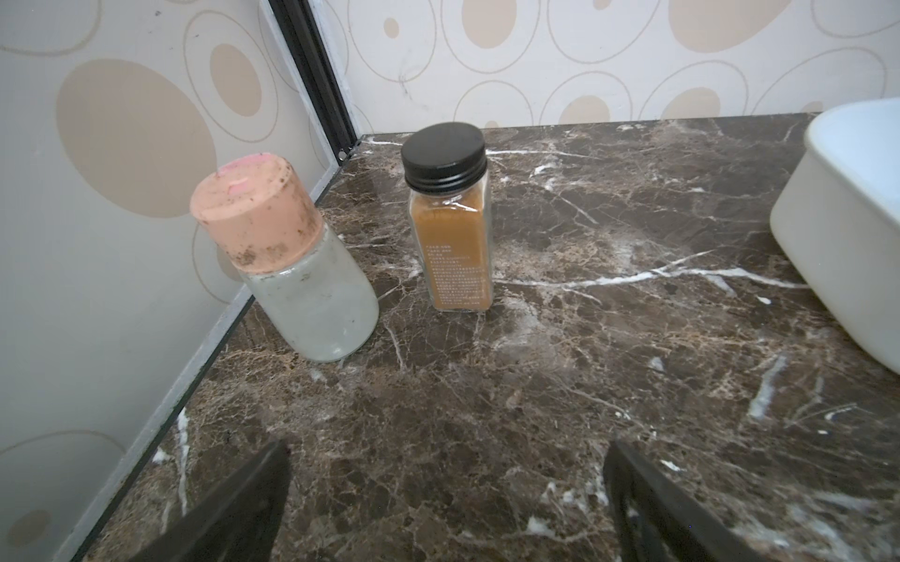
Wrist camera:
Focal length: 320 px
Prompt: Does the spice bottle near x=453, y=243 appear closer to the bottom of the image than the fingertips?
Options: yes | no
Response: no

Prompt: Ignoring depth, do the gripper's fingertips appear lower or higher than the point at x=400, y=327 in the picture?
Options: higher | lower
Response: lower

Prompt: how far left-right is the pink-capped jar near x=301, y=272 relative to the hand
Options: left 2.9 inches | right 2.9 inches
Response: left 2.9 inches

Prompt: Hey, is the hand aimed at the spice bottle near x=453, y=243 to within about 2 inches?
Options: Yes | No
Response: Yes

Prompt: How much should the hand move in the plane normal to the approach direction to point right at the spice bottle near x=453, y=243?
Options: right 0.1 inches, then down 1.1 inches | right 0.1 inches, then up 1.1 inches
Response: right 0.1 inches, then up 1.1 inches

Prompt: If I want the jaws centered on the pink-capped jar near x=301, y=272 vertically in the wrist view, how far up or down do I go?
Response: Up 0.7 inches.

